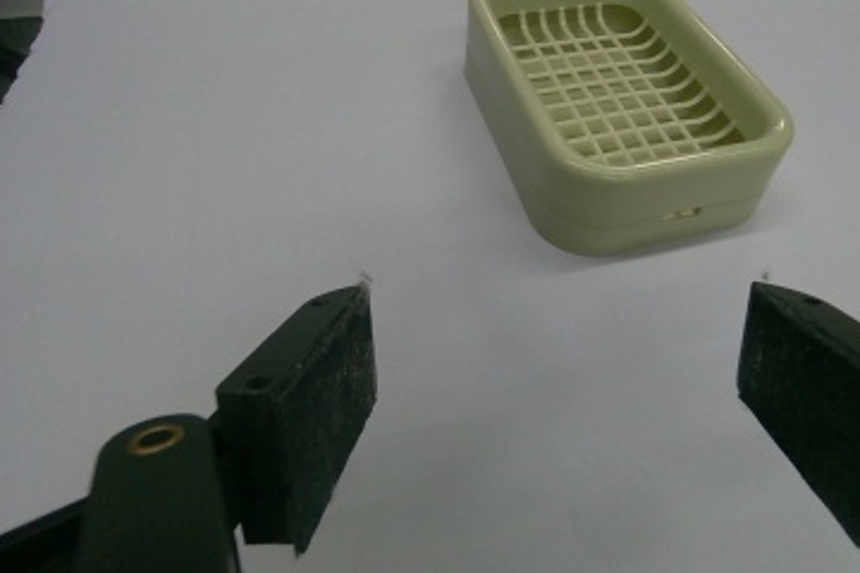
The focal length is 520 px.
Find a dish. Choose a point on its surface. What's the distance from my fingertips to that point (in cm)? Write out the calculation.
Where the fingertips would meet: at (551, 316), depth ≈ 11.2 cm
Dish: at (624, 113), depth ≈ 18.5 cm
Forward = object depth − fingertip depth = 18.5 − 11.2 = 7.3 cm
Right of the fingertips ≈ 3.3 cm
Down from the fingertips ≈ -6.8 cm
Straight-line distance = √(forward² + right² + down²) = √(7.3² + 3.3² + (-6.8)²) = 10.5 cm
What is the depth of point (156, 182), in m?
0.177
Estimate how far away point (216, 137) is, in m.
0.190
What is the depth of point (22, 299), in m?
0.150
